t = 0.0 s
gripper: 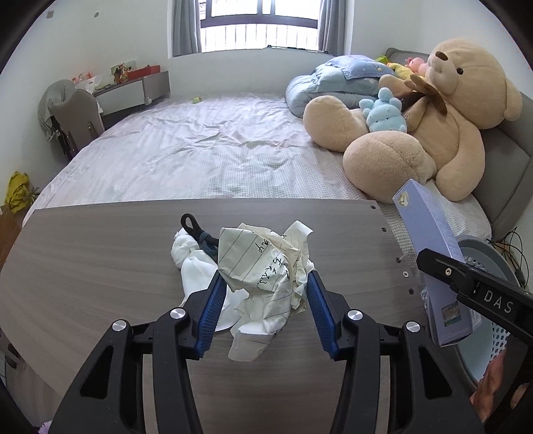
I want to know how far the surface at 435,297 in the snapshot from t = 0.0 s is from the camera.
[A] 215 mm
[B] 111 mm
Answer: [B]
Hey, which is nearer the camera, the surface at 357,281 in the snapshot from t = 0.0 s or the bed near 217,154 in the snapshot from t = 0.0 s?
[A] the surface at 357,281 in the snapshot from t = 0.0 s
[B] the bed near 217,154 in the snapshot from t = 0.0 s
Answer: [A]
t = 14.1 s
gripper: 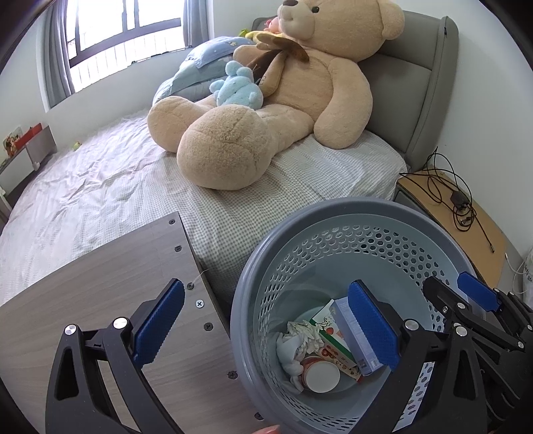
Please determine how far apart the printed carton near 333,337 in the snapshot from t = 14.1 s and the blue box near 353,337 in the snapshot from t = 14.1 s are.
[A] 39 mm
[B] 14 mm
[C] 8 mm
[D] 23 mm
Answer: [A]
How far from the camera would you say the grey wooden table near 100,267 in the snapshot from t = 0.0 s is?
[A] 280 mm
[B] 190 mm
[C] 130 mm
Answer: [B]
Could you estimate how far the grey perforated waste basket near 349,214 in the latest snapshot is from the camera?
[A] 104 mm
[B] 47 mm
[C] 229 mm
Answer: [C]
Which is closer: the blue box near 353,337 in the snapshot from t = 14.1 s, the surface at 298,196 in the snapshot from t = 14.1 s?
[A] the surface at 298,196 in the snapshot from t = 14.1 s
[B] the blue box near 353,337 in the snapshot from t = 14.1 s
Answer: [B]
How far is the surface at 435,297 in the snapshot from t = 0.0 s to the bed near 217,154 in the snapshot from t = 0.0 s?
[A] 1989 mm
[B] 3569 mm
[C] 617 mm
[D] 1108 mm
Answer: [C]
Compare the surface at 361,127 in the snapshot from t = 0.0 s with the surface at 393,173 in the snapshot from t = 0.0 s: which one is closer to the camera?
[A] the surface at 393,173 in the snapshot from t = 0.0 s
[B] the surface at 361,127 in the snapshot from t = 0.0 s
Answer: [A]
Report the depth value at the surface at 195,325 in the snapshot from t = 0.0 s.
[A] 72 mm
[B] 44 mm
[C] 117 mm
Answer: [A]
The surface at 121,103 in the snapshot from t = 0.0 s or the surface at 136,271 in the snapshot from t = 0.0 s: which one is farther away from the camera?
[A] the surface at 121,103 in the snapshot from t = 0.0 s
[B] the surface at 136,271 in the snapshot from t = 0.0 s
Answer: [A]
